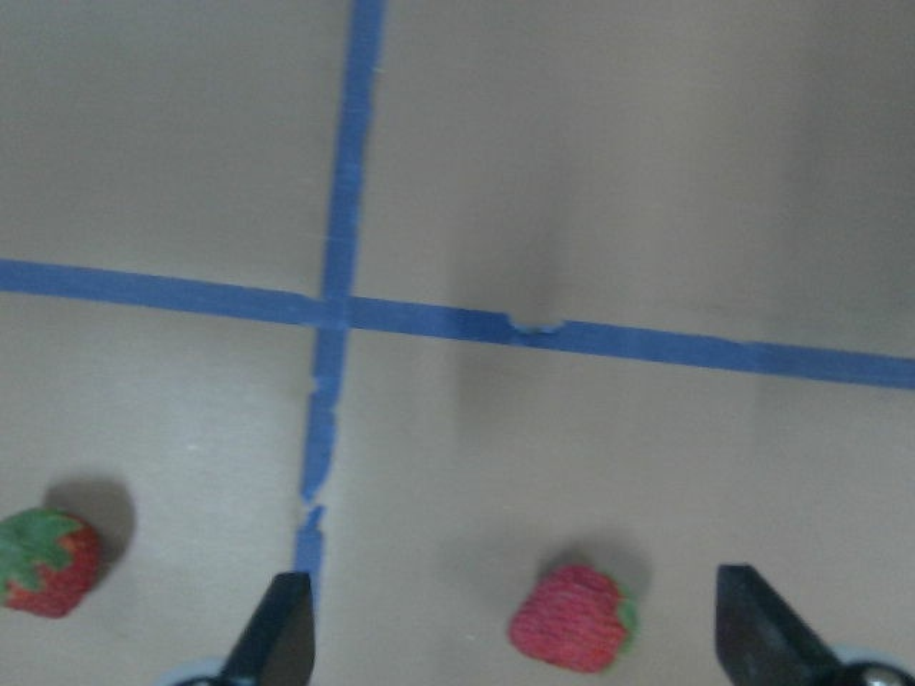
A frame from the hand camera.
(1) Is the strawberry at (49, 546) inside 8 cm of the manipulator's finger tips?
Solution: no
